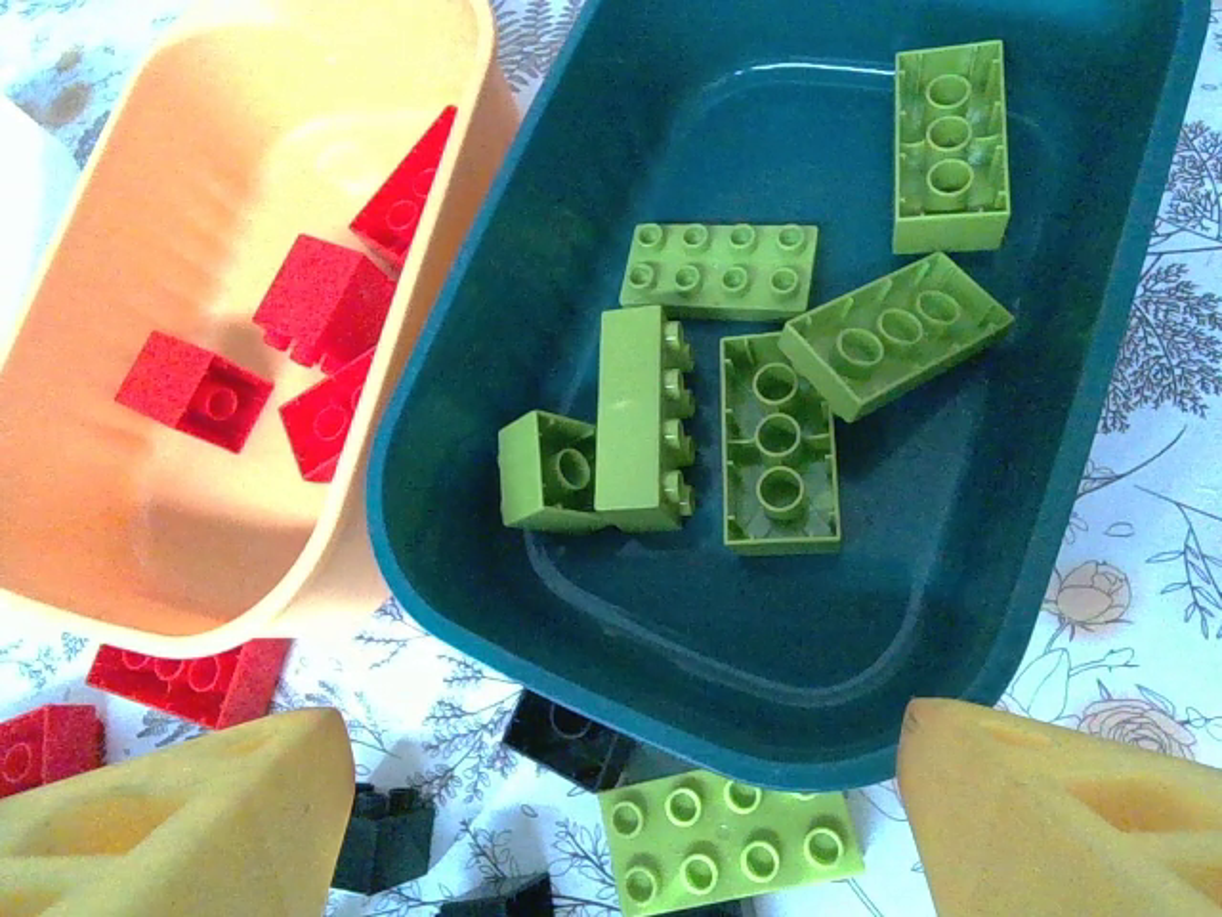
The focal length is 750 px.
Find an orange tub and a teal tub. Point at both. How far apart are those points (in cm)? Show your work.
Orange tub: at (174, 155), depth ≈ 30.4 cm
Teal tub: at (955, 526), depth ≈ 21.1 cm
Offset across the image ≈ 31.4 cm
Depth offset = 30.4 − 21.1 = 9.3 cm
Distance = √(offset across the image² + depth offset²) = √(31.4² + 9.3²) = 32.7 cm
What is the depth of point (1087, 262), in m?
0.186
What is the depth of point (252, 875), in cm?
7.0
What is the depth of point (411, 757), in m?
0.242
